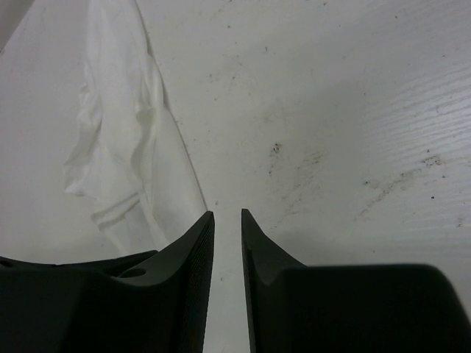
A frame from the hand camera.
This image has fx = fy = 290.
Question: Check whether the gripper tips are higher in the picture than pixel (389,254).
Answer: yes

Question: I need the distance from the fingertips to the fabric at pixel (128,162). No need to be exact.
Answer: 219 mm

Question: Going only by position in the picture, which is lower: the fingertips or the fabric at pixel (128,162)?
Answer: the fingertips

